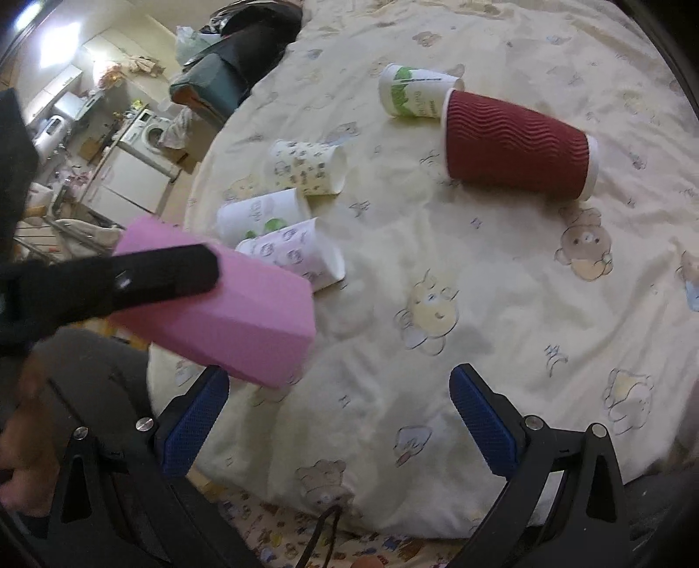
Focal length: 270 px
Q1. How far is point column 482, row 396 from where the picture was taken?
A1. 8.1 cm

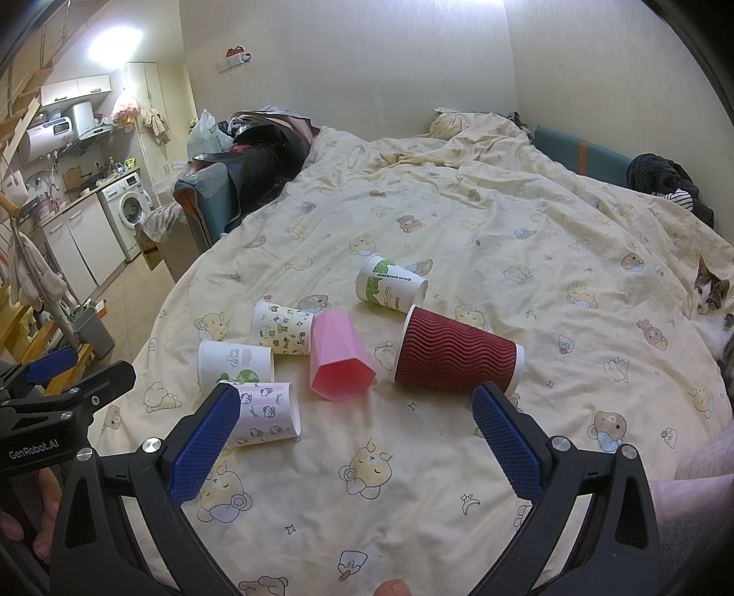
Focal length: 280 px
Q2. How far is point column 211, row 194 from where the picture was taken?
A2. 60.2 cm

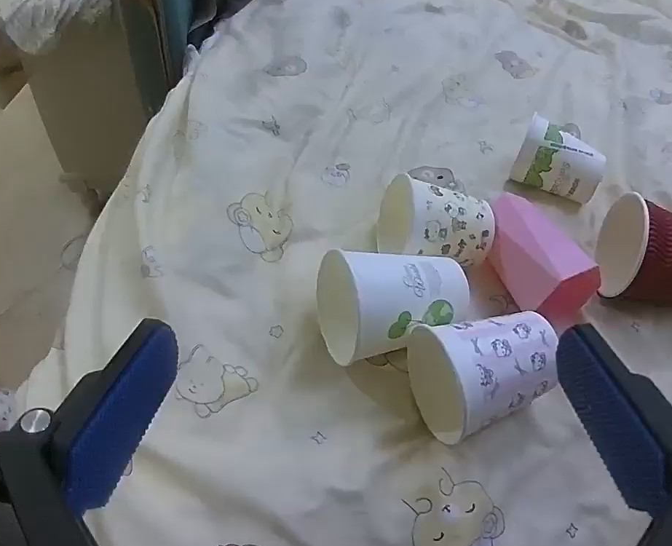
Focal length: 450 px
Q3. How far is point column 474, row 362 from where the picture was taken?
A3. 21.5 cm

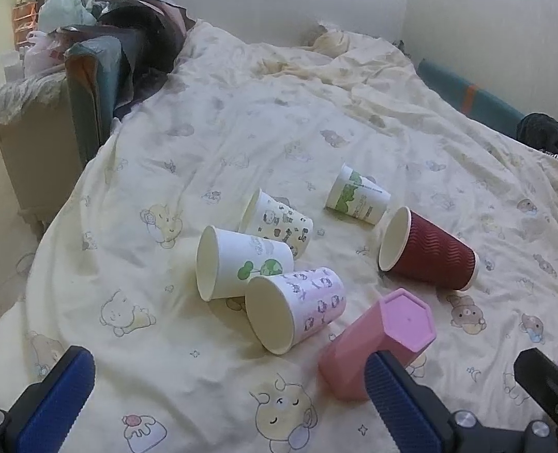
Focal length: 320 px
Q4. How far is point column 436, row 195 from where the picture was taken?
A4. 56.4 cm

